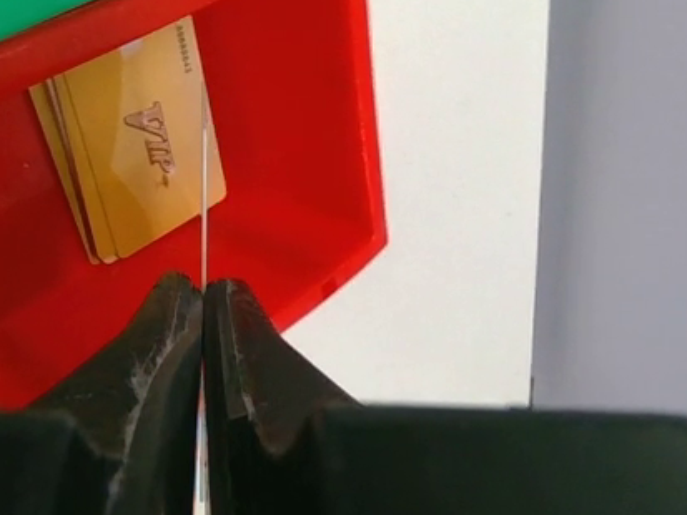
Seen from the camera, the spot at column 657, row 397 lies further off than the thin card at column 192, row 190 by about 32.9 centimeters.
The spot at column 215, row 52 is at a depth of 24.5 centimeters.
Between the spot at column 363, row 170 and the spot at column 589, row 145, the one closer to the camera is the spot at column 363, row 170.
From the viewpoint of this photo, the spot at column 463, row 40 is 40.8 centimeters away.
Of the spot at column 423, row 205 and the spot at column 135, row 407, the camera is farther from the spot at column 423, row 205.
Between the spot at column 215, row 52 and the thin card at column 192, row 190, the distance is 5.3 centimeters.
The actual distance between the spot at column 589, row 145 and the spot at column 135, row 407 is close to 51.0 centimeters.
